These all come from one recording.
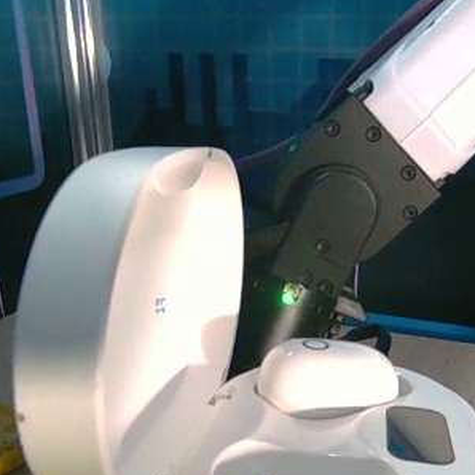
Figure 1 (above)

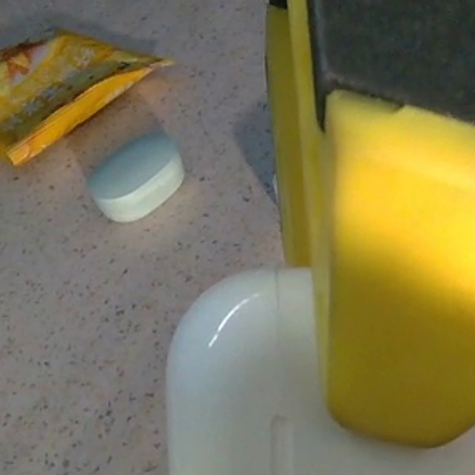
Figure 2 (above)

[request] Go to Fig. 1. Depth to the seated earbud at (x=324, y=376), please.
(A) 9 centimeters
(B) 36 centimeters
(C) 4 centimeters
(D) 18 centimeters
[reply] (A) 9 centimeters
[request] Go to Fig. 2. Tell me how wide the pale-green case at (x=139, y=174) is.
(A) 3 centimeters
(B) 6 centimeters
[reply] (B) 6 centimeters
